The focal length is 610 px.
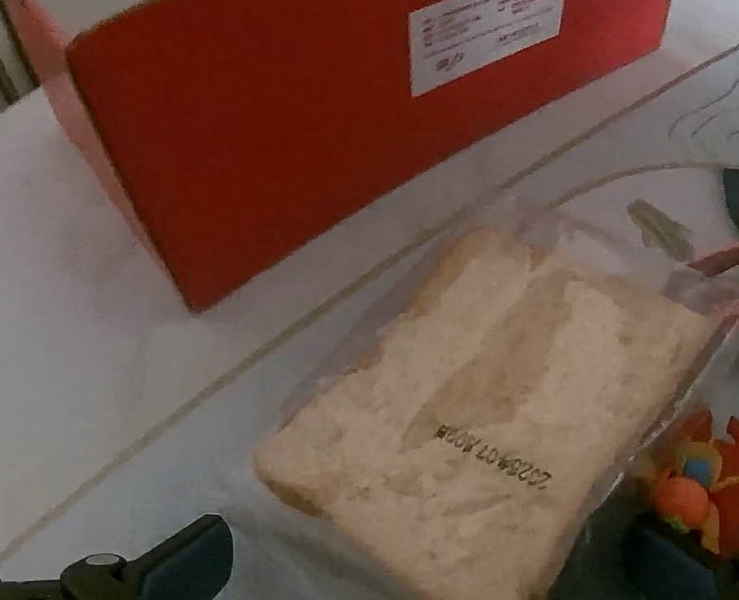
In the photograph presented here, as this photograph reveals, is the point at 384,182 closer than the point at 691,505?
No

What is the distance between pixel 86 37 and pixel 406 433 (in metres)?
0.12

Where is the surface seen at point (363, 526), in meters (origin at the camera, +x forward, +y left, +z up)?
(0.126, 0.002, -0.049)

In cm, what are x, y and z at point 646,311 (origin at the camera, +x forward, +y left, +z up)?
(13.6, -6.6, -0.2)

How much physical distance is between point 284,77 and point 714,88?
0.23 m

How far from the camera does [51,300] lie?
0.23 metres

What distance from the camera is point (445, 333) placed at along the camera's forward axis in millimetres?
153

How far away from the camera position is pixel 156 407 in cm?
19.1

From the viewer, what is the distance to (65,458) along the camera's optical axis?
183 millimetres

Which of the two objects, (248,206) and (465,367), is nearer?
(465,367)

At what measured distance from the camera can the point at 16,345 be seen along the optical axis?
0.22 m

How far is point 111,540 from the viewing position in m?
0.16

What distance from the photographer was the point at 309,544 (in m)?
0.16

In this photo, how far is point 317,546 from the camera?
155 millimetres

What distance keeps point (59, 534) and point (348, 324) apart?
0.12 metres

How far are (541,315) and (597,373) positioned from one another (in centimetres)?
2.1

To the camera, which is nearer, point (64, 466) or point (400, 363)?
point (400, 363)
